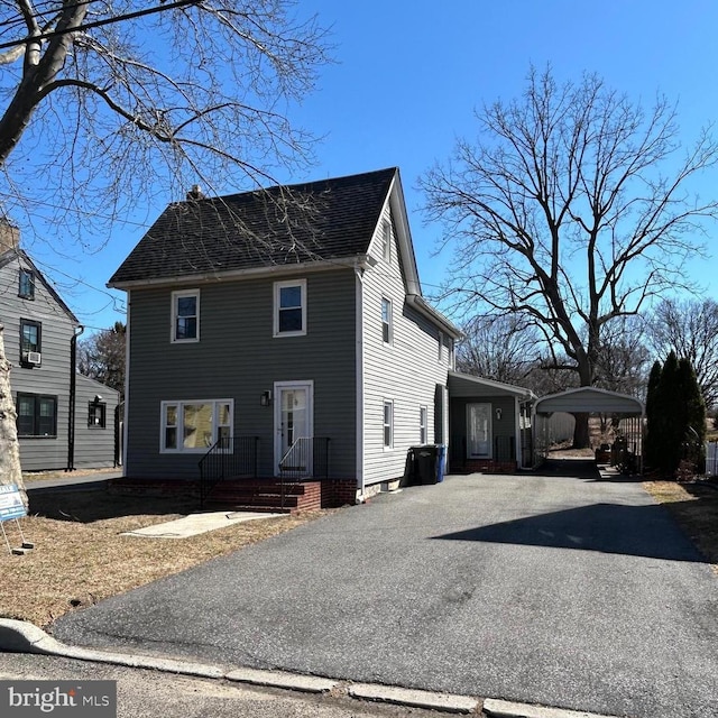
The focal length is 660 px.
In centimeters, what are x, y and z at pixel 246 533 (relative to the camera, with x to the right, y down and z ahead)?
(-183, 283, 1070)

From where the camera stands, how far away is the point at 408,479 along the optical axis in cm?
1897

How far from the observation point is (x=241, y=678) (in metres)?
4.80

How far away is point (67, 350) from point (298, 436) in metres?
15.1

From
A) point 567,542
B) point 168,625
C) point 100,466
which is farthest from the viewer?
point 100,466

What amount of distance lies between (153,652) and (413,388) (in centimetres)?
1523

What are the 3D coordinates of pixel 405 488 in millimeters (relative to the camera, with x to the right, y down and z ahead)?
(1272, 3541, 18000)

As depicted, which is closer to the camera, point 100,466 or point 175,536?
point 175,536

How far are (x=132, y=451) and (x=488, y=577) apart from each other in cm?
1264

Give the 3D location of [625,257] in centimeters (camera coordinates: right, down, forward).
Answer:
(1426, -543, 3525)

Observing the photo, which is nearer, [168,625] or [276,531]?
[168,625]

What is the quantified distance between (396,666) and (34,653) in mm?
3044

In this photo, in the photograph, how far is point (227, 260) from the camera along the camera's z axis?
16.9m

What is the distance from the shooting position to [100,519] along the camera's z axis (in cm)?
1256

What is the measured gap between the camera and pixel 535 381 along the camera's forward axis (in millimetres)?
60906

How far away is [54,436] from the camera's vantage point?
25734 millimetres

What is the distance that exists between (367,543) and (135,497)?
8.50 metres

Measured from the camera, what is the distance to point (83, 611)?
6410 mm

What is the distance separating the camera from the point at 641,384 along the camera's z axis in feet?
173

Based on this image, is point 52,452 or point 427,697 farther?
point 52,452

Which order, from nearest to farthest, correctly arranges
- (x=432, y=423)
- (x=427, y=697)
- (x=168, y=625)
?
1. (x=427, y=697)
2. (x=168, y=625)
3. (x=432, y=423)

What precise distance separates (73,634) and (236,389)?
11.0 metres

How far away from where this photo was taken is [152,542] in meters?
9.95
